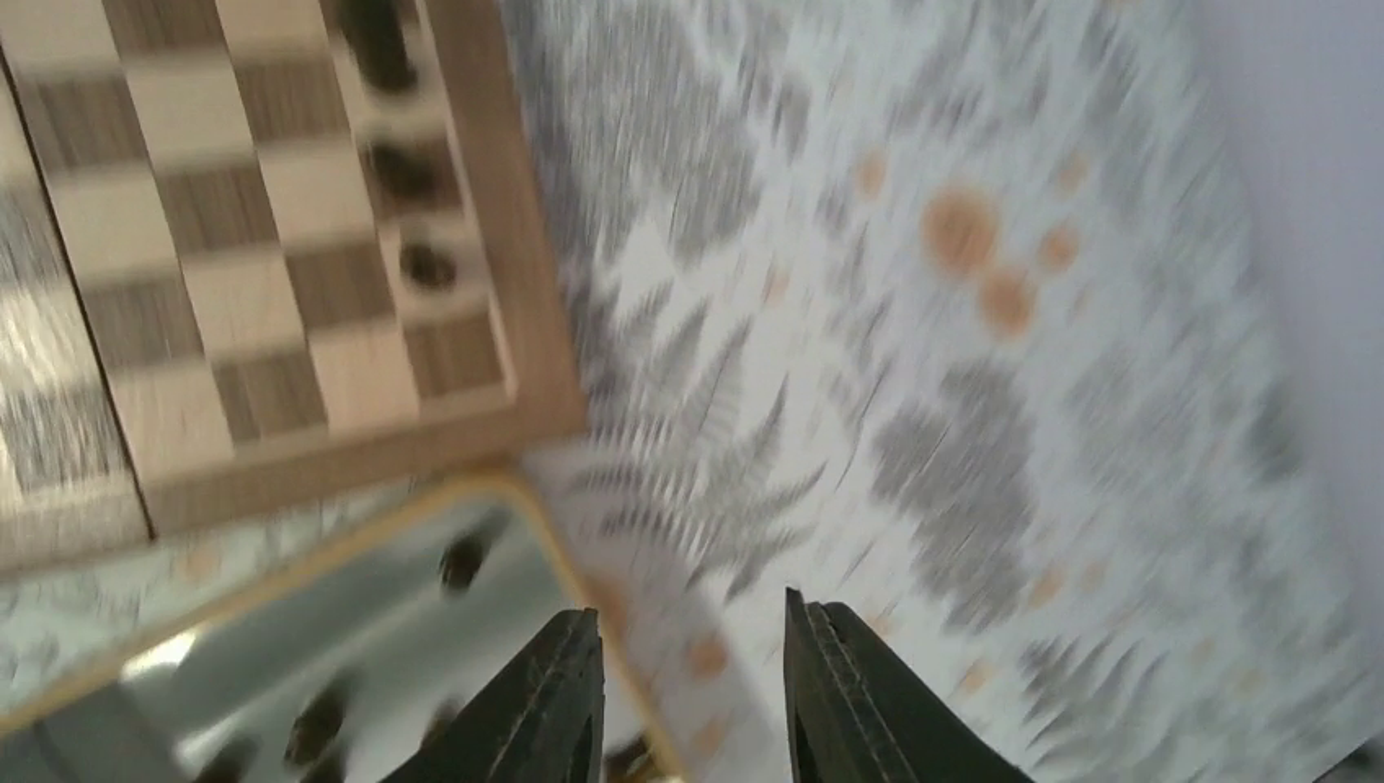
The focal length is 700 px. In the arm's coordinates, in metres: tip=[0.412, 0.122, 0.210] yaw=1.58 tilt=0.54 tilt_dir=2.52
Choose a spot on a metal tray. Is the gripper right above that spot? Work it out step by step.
Metal tray: at (372, 635)
Spot straight below the gripper: (557, 476)
Offset right in the image ≈ -0.070 m
Offset up in the image ≈ -0.057 m
Image right, in the arm's axes = (cos(yaw), sin(yaw)) = (cos(1.58), sin(1.58)) = (-0.009, 1.000)
Image up, in the arm's axes = (-sin(yaw), cos(yaw)) = (-1.000, -0.009)
Move = offset right × image right + offset up × image up = -0.070 × (-0.009, 1.000) + (-0.057) × (-1.000, -0.009) = (0.058, -0.069) m
Goal = tip + move = (0.412, 0.122) + (0.058, -0.069) = (0.470, 0.053) m
Length of the move = √(0.058² + (-0.069)²) = 0.090 m
Lined up (within 0.02 m)? 0.090 ≥ 0.02, so no
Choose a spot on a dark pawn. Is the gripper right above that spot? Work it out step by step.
Dark pawn: at (395, 72)
Spot straight below the gripper: (557, 476)
Offset right in the image ≈ -0.055 m
Offset up in the image ≈ 0.142 m
Image right, in the arm's axes = (cos(yaw), sin(yaw)) = (cos(1.58), sin(1.58)) = (-0.009, 1.000)
Image up, in the arm's axes = (-sin(yaw), cos(yaw)) = (-1.000, -0.009)
Move = offset right × image right + offset up × image up = -0.055 × (-0.009, 1.000) + 0.142 × (-1.000, -0.009) = (-0.142, -0.056) m
Goal = tip + move = (0.412, 0.122) + (-0.142, -0.056) = (0.270, 0.066) m
Length of the move = √((-0.142)² + (-0.056)²) = 0.153 m
Lined up (within 0.02 m)? 0.153 ≥ 0.02, so no
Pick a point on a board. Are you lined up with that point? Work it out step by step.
Board: at (323, 314)
Spot straight below the gripper: (557, 476)
Offset right in the image ≈ -0.078 m
Offset up in the image ≈ 0.061 m
Image right, in the arm's axes = (cos(yaw), sin(yaw)) = (cos(1.58), sin(1.58)) = (-0.009, 1.000)
Image up, in the arm's axes = (-sin(yaw), cos(yaw)) = (-1.000, -0.009)
Move = offset right × image right + offset up × image up = -0.078 × (-0.009, 1.000) + 0.061 × (-1.000, -0.009) = (-0.060, -0.079) m
Goal = tip + move = (0.412, 0.122) + (-0.060, -0.079) = (0.352, 0.043) m
Length of the move = √((-0.060)² + (-0.079)²) = 0.099 m
Lined up (within 0.02 m)? 0.099 ≥ 0.02, so no
